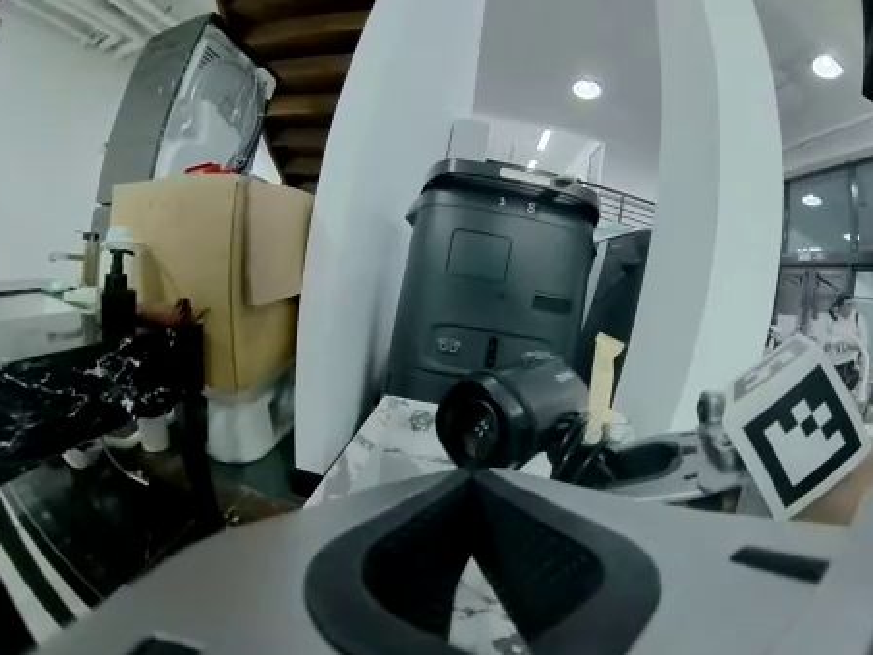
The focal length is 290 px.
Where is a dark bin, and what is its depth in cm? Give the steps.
Location: (503, 296)
Edge pixels: (404, 273), (586, 296)
Size in the image = sqrt((586 - 404)**2 + (296 - 273)**2) = 183 px
Real size ~ 52.1 cm
Distance = focal length * real size / size in the image = 290 * 52.1 / 183 = 82.6 cm
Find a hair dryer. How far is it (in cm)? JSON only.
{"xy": [510, 412], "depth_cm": 16.1}
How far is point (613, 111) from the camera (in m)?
4.640
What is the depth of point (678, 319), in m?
0.523
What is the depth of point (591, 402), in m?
0.430
